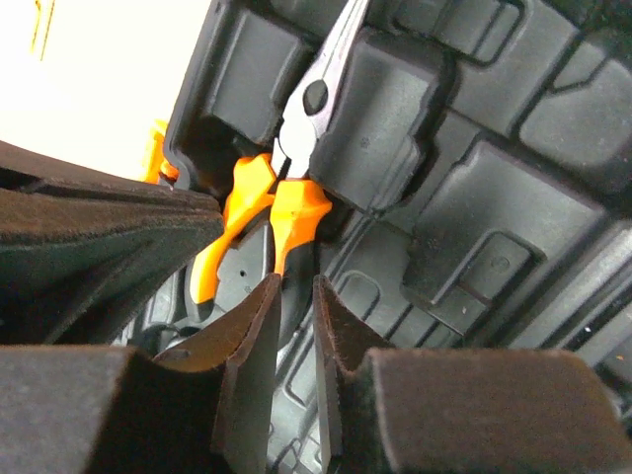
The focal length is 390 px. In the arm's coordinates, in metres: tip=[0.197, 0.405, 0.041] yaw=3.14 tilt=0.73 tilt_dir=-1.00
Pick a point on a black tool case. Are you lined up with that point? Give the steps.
Black tool case: pixel (472, 160)
Where the gripper would land if it went straight down: (301, 281)
Error right in the image ~ 0.058 m
Error up in the image ~ 0.050 m
Image right, in the arm's axes = (cos(yaw), sin(yaw)) = (cos(3.14), sin(3.14)) = (-1.000, 0.002)
Image up, in the arm's axes = (-sin(yaw), cos(yaw)) = (-0.002, -1.000)
Move = error right * image right + error up * image up = 0.058 * (-1.000, 0.002) + 0.050 * (-0.002, -1.000) = (-0.058, -0.050) m
Target = tip + move = (0.197, 0.405) + (-0.058, -0.050) = (0.139, 0.355) m
Distance to move = sqrt((-0.058)**2 + (-0.050)**2) = 0.077 m
Lined up (within 0.02 m)? 0.077 >= 0.02, so no
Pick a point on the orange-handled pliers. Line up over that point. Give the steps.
Orange-handled pliers: pixel (299, 202)
Where the gripper would land if it went straight down: (301, 281)
Error right in the image ~ 0.002 m
Error up in the image ~ 0.033 m
Image right, in the arm's axes = (cos(yaw), sin(yaw)) = (cos(3.14), sin(3.14)) = (-1.000, 0.002)
Image up, in the arm's axes = (-sin(yaw), cos(yaw)) = (-0.002, -1.000)
Move = error right * image right + error up * image up = 0.002 * (-1.000, 0.002) + 0.033 * (-0.002, -1.000) = (-0.002, -0.033) m
Target = tip + move = (0.197, 0.405) + (-0.002, -0.033) = (0.195, 0.372) m
Distance to move = sqrt((-0.002)**2 + (-0.033)**2) = 0.033 m
Already lined up (within 0.02 m)? 0.033 >= 0.02, so no
